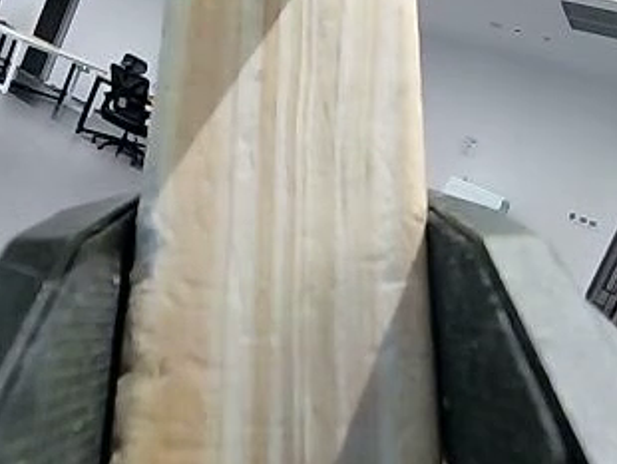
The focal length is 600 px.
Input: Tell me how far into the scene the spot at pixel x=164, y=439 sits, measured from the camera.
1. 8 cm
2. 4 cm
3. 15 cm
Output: 1
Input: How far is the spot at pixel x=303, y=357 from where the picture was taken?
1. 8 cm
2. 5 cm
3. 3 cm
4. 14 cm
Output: 1
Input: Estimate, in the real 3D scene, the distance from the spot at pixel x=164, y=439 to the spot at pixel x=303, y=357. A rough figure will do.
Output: 2 cm
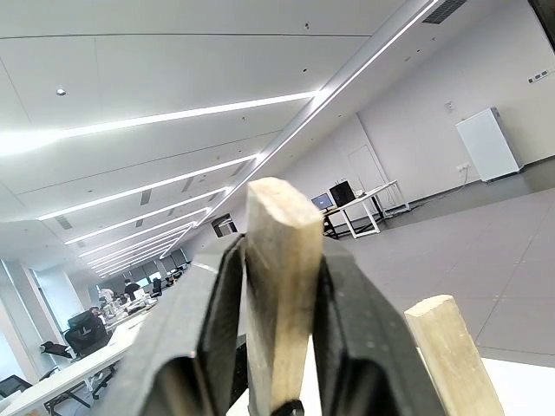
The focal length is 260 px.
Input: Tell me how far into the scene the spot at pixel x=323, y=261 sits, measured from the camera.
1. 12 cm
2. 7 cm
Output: 2
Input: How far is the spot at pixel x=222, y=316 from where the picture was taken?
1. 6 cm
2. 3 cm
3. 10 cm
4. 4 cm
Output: 1
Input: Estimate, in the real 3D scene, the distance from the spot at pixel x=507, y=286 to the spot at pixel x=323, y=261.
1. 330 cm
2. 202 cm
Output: 2
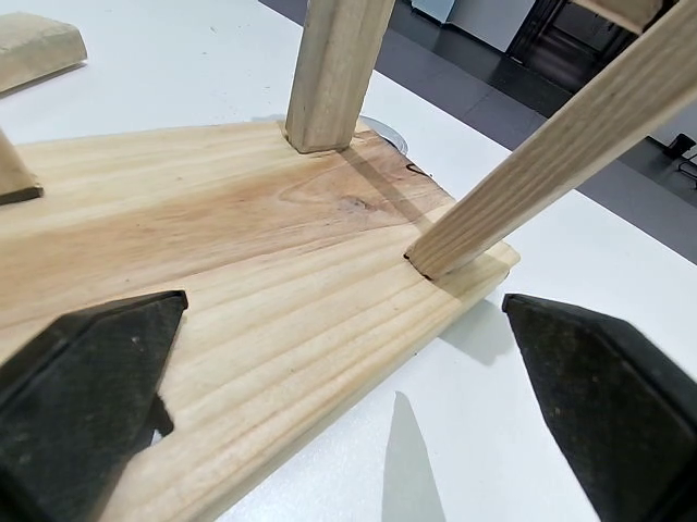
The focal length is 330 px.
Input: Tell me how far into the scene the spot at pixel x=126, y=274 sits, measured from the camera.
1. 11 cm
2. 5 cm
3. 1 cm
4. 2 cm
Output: 1
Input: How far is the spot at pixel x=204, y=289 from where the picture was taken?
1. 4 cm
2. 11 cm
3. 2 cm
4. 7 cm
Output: 2
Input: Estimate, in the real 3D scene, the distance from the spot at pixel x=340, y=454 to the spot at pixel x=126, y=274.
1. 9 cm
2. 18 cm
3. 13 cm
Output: 1
